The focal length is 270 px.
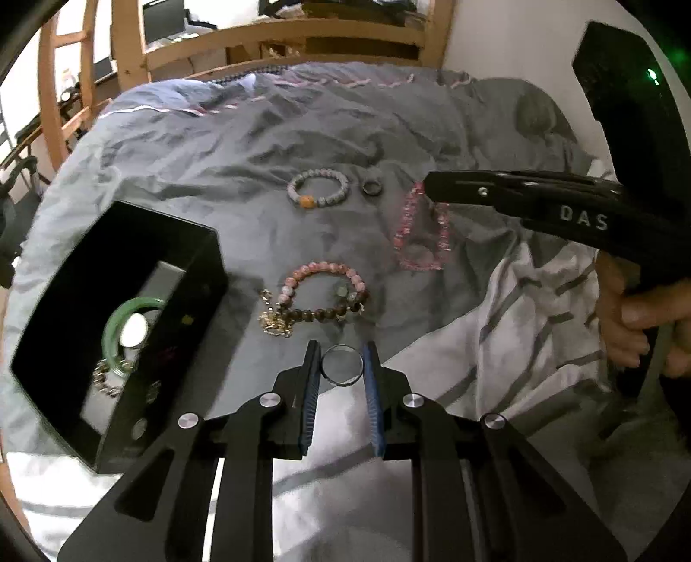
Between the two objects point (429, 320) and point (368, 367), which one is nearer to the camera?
point (368, 367)

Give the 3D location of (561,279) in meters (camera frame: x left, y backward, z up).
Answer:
(-0.248, -0.229, 0.010)

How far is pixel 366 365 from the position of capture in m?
0.103

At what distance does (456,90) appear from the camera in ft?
1.720

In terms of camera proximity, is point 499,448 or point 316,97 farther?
point 316,97

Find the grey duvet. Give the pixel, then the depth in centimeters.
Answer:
(242,143), 29.9 centimeters

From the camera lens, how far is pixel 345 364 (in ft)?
0.362

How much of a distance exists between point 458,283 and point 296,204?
172mm

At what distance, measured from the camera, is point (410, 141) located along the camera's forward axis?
1.117 feet

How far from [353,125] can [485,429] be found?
390mm

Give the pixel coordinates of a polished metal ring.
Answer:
(343,365)

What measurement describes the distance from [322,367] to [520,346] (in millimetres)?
160

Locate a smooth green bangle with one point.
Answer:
[122, 318]

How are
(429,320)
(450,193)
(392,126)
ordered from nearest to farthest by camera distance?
(450,193), (429,320), (392,126)

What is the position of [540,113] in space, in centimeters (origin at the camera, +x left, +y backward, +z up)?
(-46.8, -39.6, 41.4)

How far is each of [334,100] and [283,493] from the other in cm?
52.2

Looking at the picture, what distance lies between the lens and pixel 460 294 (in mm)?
221

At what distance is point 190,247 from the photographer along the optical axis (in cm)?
18.0

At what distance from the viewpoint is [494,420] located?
0.064 metres

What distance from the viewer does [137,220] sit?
0.166 metres
